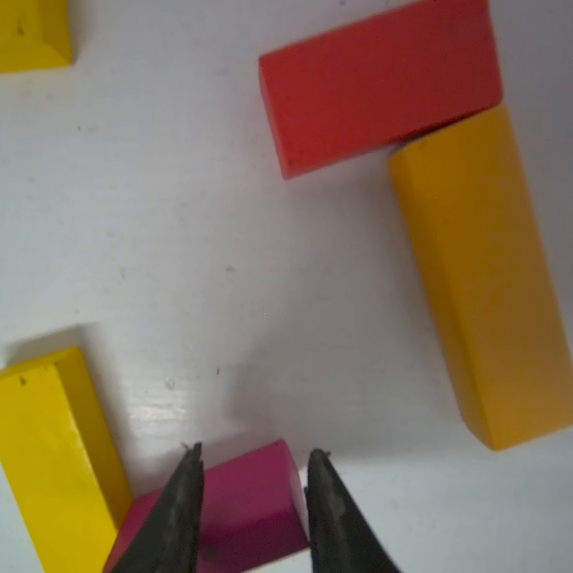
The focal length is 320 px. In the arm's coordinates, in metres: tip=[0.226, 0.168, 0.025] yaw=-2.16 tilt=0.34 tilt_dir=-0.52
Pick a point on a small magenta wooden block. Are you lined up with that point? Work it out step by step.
Small magenta wooden block: pixel (254, 512)
Spot straight below the gripper: (263, 471)
Error right in the picture ≈ -0.003 m
Error up in the picture ≈ -0.006 m
Picture right, in the arm's axes = (cos(yaw), sin(yaw)) = (cos(-2.16), sin(-2.16)) = (-0.556, -0.831)
Picture up, in the arm's axes = (-sin(yaw), cos(yaw)) = (0.831, -0.556)
Move = error right × picture right + error up × picture up = -0.003 × (-0.556, -0.831) + (-0.006) × (0.831, -0.556) = (-0.003, 0.006) m
Goal = tip + move = (0.226, 0.168) + (-0.003, 0.006) = (0.223, 0.174) m
Length of the move = √((-0.003)² + 0.006²) = 0.007 m
Lined up (within 0.02 m)? 0.007 < 0.02, so yes
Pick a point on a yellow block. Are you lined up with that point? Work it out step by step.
Yellow block: pixel (458, 174)
Spot straight below the gripper: (263, 471)
Error right in the picture ≈ 0.053 m
Error up in the picture ≈ 0.080 m
Picture right, in the arm's axes = (cos(yaw), sin(yaw)) = (cos(-2.16), sin(-2.16)) = (-0.556, -0.831)
Picture up, in the arm's axes = (-sin(yaw), cos(yaw)) = (0.831, -0.556)
Move = error right × picture right + error up × picture up = 0.053 × (-0.556, -0.831) + 0.080 × (0.831, -0.556) = (0.037, -0.089) m
Goal = tip + move = (0.226, 0.168) + (0.037, -0.089) = (0.263, 0.079) m
Length of the move = √(0.037² + (-0.089)²) = 0.096 m
Lined up (within 0.02 m)? 0.096 ≥ 0.02, so no
